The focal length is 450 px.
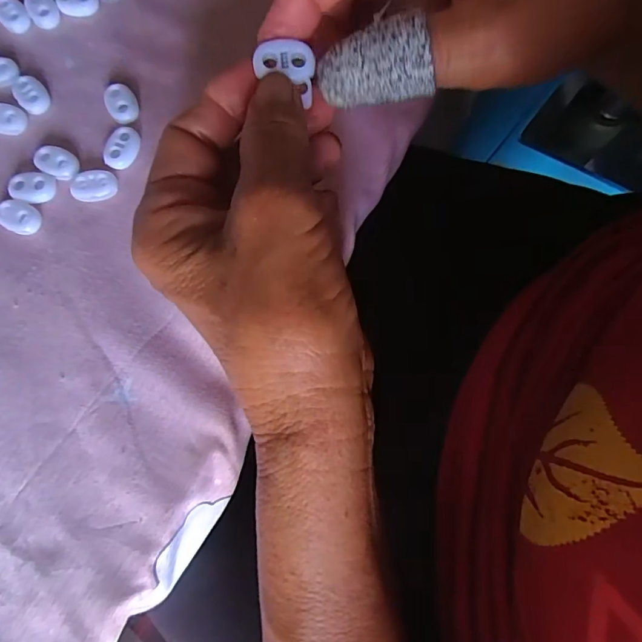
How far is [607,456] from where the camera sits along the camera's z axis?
4.55 inches

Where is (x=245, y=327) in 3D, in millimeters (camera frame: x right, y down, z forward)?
(-21, 2, 125)

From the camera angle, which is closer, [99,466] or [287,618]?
[287,618]

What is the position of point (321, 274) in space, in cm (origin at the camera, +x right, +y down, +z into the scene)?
(0.0, -1.3, 12.9)

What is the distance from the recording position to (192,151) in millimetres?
161

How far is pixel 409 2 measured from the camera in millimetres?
190

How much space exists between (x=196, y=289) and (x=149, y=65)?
176 mm

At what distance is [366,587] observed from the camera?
14.0 centimetres

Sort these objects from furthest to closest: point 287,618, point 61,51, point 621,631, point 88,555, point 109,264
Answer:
point 61,51 → point 109,264 → point 88,555 → point 287,618 → point 621,631

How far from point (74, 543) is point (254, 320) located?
0.15 meters

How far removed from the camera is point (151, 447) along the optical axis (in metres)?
0.20

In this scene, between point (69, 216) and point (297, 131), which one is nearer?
point (297, 131)

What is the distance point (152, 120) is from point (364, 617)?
0.802 feet

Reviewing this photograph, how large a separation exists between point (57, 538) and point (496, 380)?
0.20 m

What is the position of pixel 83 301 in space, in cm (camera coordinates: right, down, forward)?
(-11.3, -0.9, 21.6)

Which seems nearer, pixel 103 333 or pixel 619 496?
pixel 619 496

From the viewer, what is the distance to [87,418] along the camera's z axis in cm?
20.7

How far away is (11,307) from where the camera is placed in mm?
216

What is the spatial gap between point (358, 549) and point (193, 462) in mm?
97

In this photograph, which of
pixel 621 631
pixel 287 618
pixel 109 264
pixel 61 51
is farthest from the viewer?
pixel 61 51

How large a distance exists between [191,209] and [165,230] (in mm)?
11

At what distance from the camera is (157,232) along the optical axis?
5.70 inches

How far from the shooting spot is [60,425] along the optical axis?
0.677 ft
